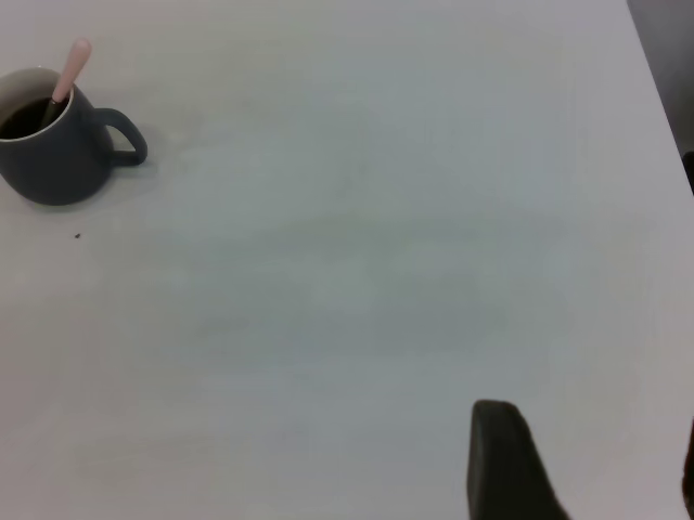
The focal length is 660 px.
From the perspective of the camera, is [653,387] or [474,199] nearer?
[653,387]

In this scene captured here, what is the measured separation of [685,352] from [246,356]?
326mm

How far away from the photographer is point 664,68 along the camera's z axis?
3.794ft

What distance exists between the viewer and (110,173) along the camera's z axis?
0.592m

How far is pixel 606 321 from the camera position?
506 mm

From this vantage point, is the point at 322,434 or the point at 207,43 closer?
the point at 322,434

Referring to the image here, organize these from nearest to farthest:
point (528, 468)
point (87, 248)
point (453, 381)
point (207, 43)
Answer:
1. point (528, 468)
2. point (453, 381)
3. point (87, 248)
4. point (207, 43)

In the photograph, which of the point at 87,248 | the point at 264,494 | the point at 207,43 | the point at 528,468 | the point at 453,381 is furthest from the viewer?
the point at 207,43

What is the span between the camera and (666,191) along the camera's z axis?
0.565 metres

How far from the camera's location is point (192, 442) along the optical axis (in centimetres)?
47.0

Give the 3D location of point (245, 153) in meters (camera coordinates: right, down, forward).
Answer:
(-0.087, -0.103, 0.602)

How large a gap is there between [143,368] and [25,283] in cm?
13.2

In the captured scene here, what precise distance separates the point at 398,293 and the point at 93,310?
24.2 centimetres

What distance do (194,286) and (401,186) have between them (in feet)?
0.645

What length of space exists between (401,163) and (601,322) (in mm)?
214

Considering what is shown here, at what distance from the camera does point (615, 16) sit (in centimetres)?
67.4

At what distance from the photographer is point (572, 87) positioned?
628mm

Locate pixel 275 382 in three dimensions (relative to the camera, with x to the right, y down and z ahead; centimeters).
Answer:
(-4.8, 8.7, 49.0)

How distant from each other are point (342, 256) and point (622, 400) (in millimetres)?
236

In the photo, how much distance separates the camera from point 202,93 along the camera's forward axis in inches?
25.19

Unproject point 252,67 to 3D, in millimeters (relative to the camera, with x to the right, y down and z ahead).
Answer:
(-88, -196, 655)

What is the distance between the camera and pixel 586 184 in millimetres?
571

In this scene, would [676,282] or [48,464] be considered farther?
[676,282]
